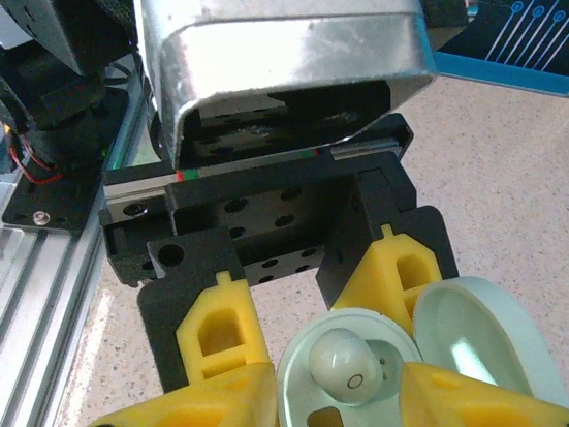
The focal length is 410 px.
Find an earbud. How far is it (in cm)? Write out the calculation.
Pixel: (345, 367)
Edges: (317, 339), (374, 395)
Apparent size = √((374 − 317)² + (395 − 339)²) = 80 px
Physical size ≈ 1.9 cm
Distance = focal length × physical size ÷ apparent size = 410 × 1.9 ÷ 80 = 9.7 cm
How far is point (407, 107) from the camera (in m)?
0.59
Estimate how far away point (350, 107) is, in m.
0.09
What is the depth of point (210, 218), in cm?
11.1
